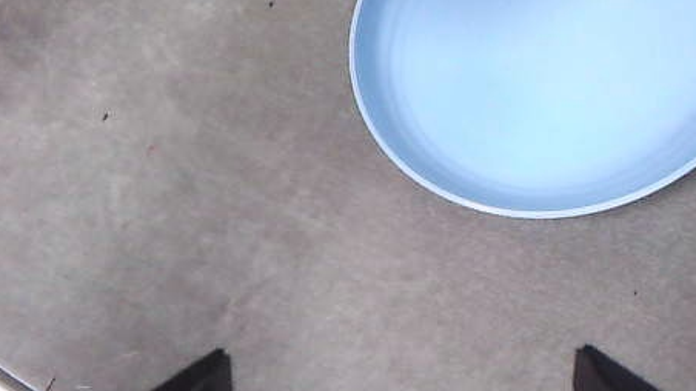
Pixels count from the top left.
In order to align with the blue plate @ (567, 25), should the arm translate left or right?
Right
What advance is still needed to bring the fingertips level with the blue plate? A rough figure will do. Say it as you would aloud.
Twenty-six centimetres
